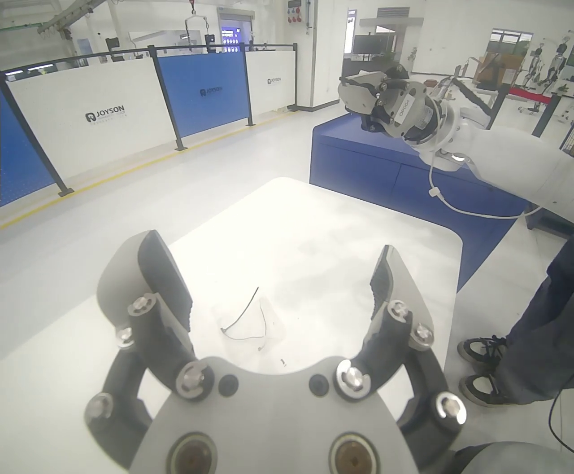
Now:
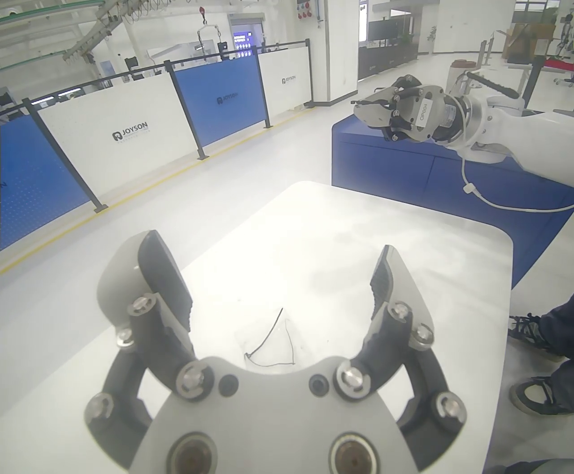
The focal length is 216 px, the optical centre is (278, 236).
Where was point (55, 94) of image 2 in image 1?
[25, 68]
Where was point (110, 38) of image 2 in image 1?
[91, 16]
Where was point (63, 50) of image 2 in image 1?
[39, 23]
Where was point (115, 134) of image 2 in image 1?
[88, 115]
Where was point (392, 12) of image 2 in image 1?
[377, 29]
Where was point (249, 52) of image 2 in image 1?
[236, 48]
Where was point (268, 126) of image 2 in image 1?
[250, 124]
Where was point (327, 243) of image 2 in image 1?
[303, 234]
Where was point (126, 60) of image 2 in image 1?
[107, 40]
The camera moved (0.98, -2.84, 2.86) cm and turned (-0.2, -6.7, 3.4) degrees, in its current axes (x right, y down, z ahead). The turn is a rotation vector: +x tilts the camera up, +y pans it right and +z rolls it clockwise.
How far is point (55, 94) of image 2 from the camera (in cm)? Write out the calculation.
Match in image 1: (25, 68)
Lens distortion: too large to triangulate
Depth ≈ 186.2 cm
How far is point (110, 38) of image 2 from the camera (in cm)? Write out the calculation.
Match in image 1: (91, 16)
Lens distortion: too large to triangulate
Depth ≈ 300.1 cm
